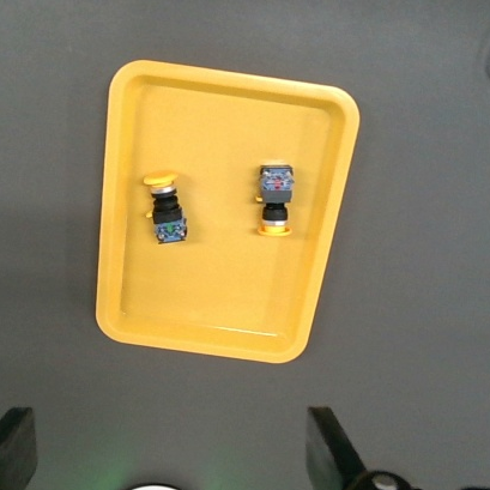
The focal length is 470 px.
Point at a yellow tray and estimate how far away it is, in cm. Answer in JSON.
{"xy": [230, 291], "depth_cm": 58.6}
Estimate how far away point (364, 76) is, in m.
0.493
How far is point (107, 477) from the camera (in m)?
0.700
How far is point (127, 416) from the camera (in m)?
0.660
